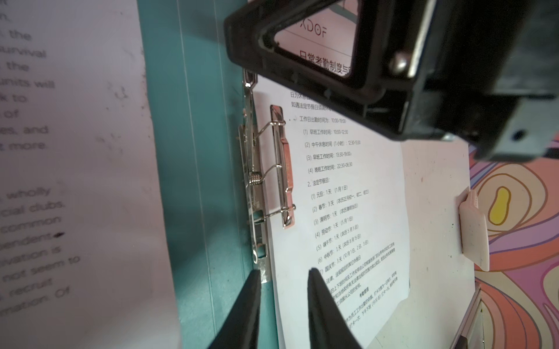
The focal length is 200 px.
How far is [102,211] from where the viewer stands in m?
0.09

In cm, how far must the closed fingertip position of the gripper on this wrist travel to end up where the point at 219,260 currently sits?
4.2

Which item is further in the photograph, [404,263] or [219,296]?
[404,263]

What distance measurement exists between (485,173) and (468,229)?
0.698 feet

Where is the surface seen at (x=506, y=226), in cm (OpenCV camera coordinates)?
(57.3, 13.3, 49.7)

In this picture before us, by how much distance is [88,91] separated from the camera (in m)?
0.08

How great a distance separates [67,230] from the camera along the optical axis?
8.0 cm

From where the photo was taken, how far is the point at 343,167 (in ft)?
0.60

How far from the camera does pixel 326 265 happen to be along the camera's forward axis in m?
0.17

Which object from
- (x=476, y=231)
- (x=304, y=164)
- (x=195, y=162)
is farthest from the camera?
(x=476, y=231)

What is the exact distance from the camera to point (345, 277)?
0.598ft

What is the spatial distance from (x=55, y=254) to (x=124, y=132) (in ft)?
0.17

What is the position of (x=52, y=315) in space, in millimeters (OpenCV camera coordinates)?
(-90, 54, 77)

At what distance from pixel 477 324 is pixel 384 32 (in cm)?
76.8

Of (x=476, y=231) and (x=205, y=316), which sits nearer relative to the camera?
(x=205, y=316)

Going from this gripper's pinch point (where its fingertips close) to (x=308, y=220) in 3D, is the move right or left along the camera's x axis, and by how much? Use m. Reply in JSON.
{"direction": "right", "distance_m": 0.023}

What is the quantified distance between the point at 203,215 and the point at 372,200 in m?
0.18

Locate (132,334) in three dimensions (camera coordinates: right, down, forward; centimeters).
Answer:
(-7.0, 7.2, 9.2)

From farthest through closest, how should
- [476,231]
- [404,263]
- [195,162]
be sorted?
[476,231] → [404,263] → [195,162]

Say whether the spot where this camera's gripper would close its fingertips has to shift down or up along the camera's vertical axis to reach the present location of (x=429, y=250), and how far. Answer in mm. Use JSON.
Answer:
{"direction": "down", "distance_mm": 70}

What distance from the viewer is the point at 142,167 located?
9.5 centimetres

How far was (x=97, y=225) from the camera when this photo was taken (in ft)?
0.28

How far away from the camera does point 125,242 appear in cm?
9.1

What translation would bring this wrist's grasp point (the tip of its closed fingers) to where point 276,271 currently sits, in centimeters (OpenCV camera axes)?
(-0.2, 1.5, 4.4)

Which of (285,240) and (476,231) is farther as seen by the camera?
(476,231)

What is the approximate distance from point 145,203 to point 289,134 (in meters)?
0.10

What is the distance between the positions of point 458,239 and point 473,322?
23.8 centimetres
